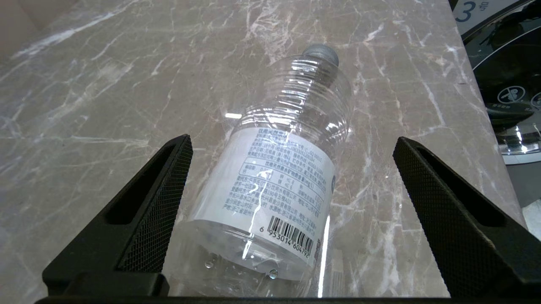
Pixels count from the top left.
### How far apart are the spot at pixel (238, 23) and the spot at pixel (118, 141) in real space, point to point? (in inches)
That's roughly 8.1 inches.

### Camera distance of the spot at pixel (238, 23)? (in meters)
Maybe 0.333 meters.

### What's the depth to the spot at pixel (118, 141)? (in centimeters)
I'd say 22.3 centimeters.

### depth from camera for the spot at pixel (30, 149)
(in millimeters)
Maybe 222 millimeters.

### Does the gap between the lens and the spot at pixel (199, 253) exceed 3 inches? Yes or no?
yes

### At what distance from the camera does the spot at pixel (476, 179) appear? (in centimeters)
Looks like 18.9 centimeters.

